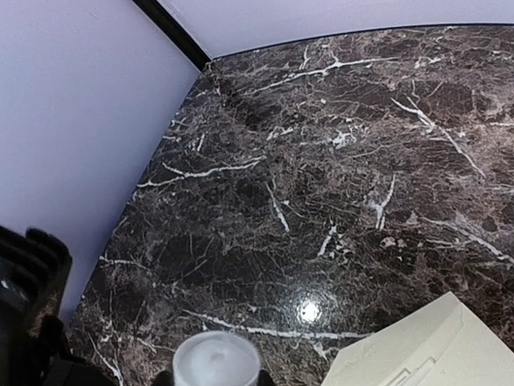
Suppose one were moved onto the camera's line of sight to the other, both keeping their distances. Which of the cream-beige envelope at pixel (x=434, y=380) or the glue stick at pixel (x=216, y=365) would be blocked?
The cream-beige envelope.
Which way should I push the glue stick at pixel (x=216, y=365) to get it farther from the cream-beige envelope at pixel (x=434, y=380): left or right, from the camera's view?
Left.
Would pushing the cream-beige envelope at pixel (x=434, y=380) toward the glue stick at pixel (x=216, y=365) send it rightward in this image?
No.
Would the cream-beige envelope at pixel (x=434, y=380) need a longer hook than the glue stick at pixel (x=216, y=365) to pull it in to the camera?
Yes.
